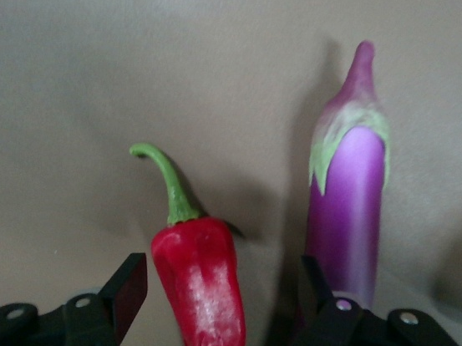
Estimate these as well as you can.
> Determine if the chili seen at (199, 288) is positioned left of the end effector. True or false?
True.
> Work out how far the gripper fingertips are from the purple eggplant seen at (349, 206). Use centimeters.
7.4 centimetres.
